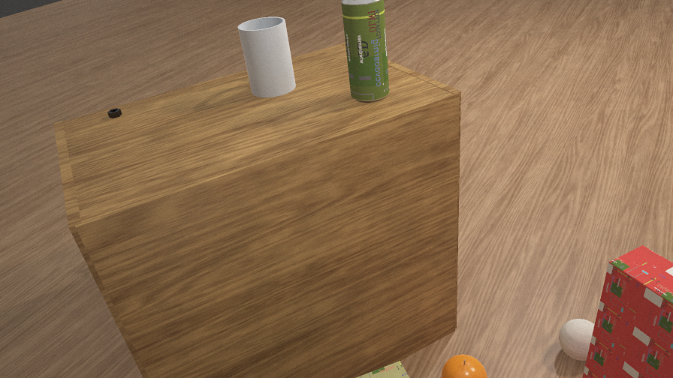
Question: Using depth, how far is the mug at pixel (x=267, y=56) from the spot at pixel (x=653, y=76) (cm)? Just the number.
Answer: 158.1

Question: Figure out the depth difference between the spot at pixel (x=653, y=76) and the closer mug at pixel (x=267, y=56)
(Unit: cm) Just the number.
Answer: 103.5

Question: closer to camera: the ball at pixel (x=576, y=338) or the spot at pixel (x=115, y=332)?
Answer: ball at pixel (x=576, y=338)

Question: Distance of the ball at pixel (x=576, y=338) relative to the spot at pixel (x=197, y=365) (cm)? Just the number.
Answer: 58.3

